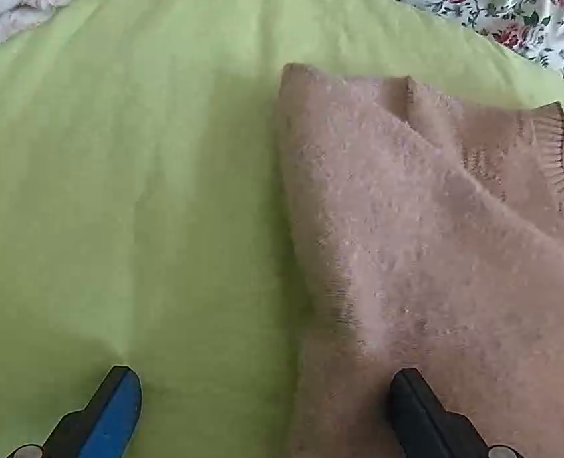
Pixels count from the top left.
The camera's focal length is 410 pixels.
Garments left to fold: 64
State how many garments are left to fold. 64 garments
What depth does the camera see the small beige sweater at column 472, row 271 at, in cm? 14
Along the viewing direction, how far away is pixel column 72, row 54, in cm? 19
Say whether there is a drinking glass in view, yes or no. No, there is no drinking glass in view.
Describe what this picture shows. A brownish-pink knit garment lies on a green sheet, with two gripper fingers at the bottom edge and floral fabric in the top right corner.
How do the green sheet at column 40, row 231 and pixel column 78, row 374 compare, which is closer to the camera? pixel column 78, row 374
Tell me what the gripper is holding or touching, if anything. The gripper's jaws are open and not gripping anything, with the right one over the brownish knit fabric.
